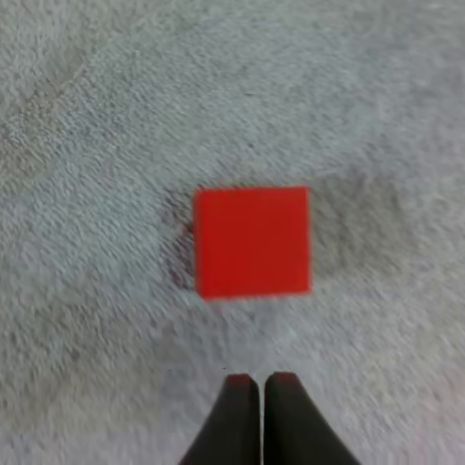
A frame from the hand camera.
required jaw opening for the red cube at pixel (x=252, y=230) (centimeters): 4
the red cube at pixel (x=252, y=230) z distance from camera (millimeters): 199
